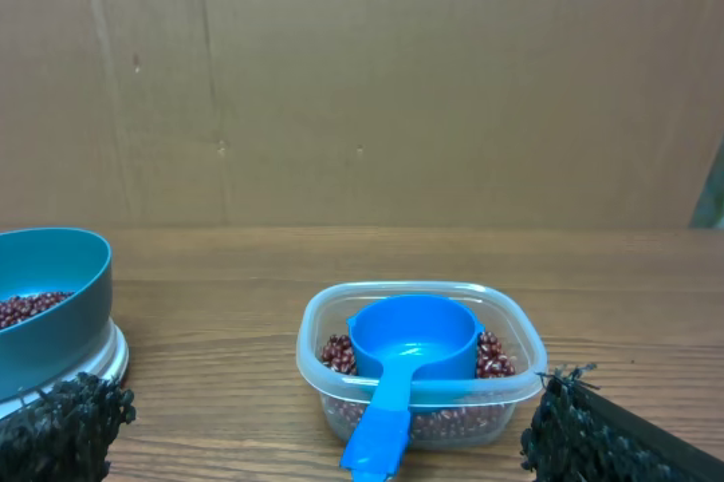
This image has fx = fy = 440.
Prompt: which one closer to gripper, the bowl at x=30, y=261 or the blue scoop at x=413, y=330?
(A) the blue scoop
(B) the bowl
Response: A

